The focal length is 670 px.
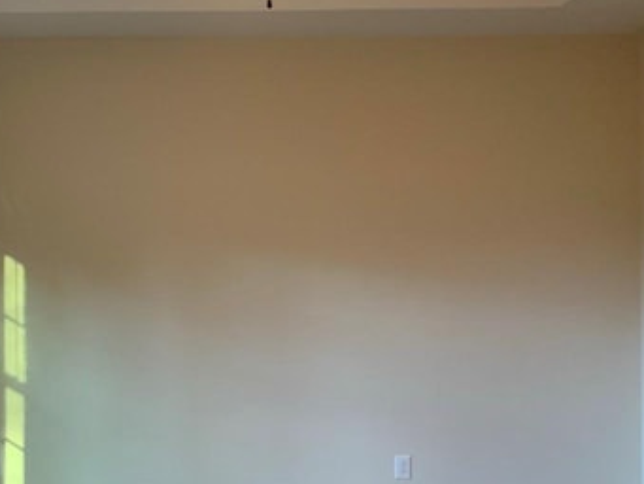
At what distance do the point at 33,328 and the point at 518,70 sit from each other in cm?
284

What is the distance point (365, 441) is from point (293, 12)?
84.7 inches

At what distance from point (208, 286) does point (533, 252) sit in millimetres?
1686

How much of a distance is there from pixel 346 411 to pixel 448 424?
20.8 inches

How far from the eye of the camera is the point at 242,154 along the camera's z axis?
345 centimetres

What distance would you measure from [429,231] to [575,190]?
0.77m

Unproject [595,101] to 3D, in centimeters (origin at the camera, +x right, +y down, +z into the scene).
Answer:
(139, -72, 363)

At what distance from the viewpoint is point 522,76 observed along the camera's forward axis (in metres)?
3.60

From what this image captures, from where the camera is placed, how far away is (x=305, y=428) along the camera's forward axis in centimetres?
347

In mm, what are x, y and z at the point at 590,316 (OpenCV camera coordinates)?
(1360, 385, 3623)

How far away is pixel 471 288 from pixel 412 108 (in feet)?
3.20

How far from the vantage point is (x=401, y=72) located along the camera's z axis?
3543 millimetres

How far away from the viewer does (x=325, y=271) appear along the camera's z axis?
3.49 metres

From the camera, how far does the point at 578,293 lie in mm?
3619

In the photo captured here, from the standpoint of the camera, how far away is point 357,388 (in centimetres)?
350

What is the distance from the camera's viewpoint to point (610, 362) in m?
3.63

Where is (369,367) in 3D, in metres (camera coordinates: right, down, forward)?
(0.23, 0.65, 3.50)

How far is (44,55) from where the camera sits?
3.33 m
